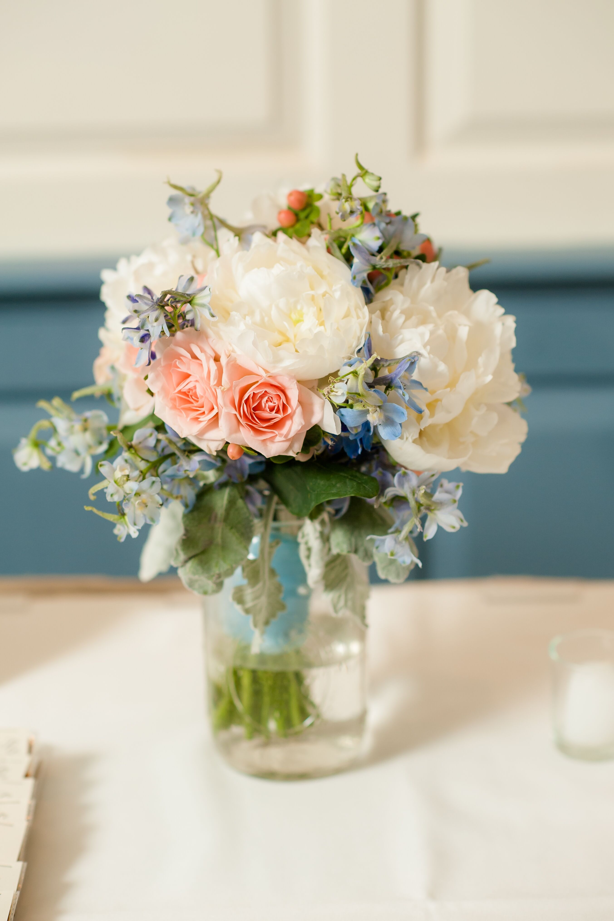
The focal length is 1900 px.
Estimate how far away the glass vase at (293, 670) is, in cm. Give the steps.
Endpoints: (279, 508), (290, 778)
Physical size ≈ 16.0 cm
Size in the image = √((290 − 279)² + (778 − 508)²) = 270 px
Depth = focal length × physical size ÷ size in the image = 1900 × 16.0 ÷ 270 = 112.6 cm
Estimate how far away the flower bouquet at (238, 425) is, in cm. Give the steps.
Endpoints: (467, 276), (217, 744)
Physical size ≈ 29.6 cm
Size in the image = √((467 − 217)² + (744 − 276)²) = 531 px
Depth = focal length × physical size ÷ size in the image = 1900 × 29.6 ÷ 531 = 105.9 cm
